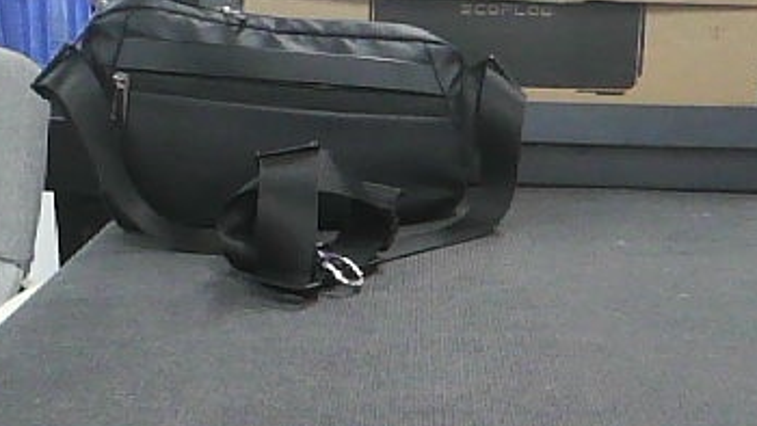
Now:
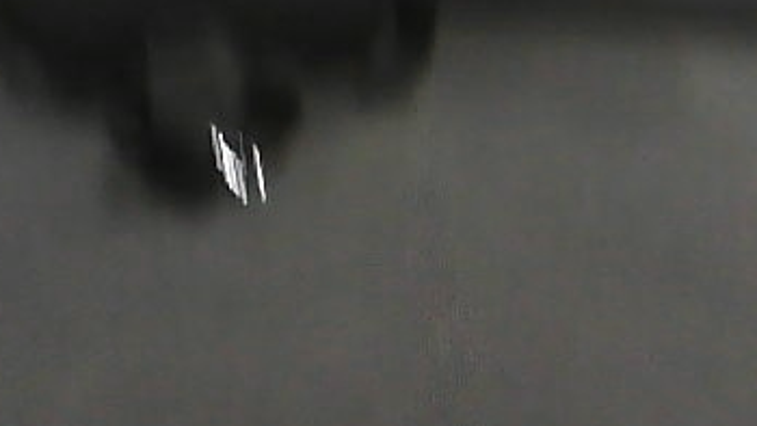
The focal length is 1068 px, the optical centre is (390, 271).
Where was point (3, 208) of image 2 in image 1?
[118, 303]
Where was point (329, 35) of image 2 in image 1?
[421, 170]
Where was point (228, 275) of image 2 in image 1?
[329, 340]
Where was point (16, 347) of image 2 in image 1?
[127, 386]
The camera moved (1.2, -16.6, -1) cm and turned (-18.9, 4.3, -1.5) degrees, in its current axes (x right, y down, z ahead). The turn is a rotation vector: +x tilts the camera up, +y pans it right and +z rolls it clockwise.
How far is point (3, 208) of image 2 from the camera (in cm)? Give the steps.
Same point in image 1: (118, 303)
Lens distortion: small
With the camera's turn undone = (118, 303) rotated by (18.9, -4.3, 1.5) degrees = (19, -72)
Shift in y = -72 - 208 = -280 px
Pixels from centre = -72 - 271 = -343 px
Depth = (focal length * move down - pixels from centre * move ahead) / shift = (1068 * (-16.6) - (-343) * (-1)) / (-280) = (-17728.8 - 343) / (-280) = -18071.8 / (-280) = 64.5 cm
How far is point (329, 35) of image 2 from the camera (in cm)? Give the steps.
Same point in image 1: (421, 170)
Lens distortion: small
With the camera's turn undone = (421, 170) rotated by (18.9, -4.3, 1.5) degrees = (347, -212)
Shift in y = -212 - 35 = -247 px
Pixels from centre = -212 - 271 = -483 px
Depth = (focal length * move down - pixels from centre * move ahead) / shift = (1068 * (-16.6) - (-483) * (-1)) / (-247) = (-17728.8 - 483) / (-247) = -18211.8 / (-247) = 73.7 cm
